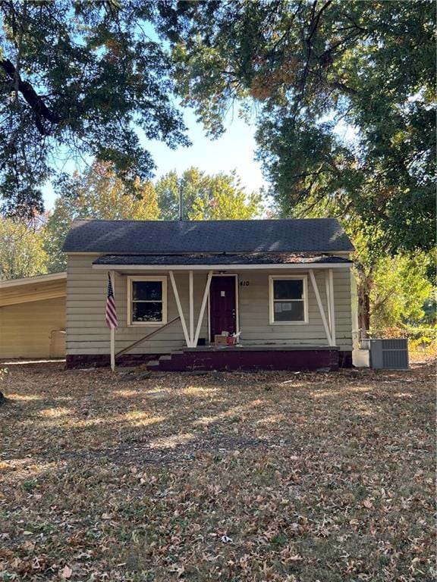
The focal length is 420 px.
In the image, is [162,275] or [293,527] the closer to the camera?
[293,527]

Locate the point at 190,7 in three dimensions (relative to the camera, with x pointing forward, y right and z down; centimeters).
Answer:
(834, -57, -568)

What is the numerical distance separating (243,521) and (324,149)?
34.7 feet

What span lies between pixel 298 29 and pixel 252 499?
10.1 meters

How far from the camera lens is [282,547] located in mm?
2701

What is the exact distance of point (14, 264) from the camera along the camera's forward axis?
28.5 meters

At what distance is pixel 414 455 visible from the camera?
431 cm

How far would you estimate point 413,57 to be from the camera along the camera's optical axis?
7012mm

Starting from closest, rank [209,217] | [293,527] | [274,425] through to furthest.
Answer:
1. [293,527]
2. [274,425]
3. [209,217]

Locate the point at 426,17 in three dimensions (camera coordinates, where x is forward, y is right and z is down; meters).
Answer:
(6.80, 3.40, -4.48)

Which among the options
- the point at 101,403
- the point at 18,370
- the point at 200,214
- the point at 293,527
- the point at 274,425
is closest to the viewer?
the point at 293,527

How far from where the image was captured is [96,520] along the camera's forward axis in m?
3.06

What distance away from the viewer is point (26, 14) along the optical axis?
7.66 m

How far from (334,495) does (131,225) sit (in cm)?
1078

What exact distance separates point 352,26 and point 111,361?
1030cm

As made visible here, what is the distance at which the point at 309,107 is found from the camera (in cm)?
1243

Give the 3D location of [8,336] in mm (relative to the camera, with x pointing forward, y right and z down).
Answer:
(14102, -7105, 1555)

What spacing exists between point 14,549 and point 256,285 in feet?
30.6

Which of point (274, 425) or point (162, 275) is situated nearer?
point (274, 425)

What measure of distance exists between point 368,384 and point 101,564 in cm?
721

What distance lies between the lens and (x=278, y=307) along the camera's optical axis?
11555mm

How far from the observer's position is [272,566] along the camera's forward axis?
2.51 m
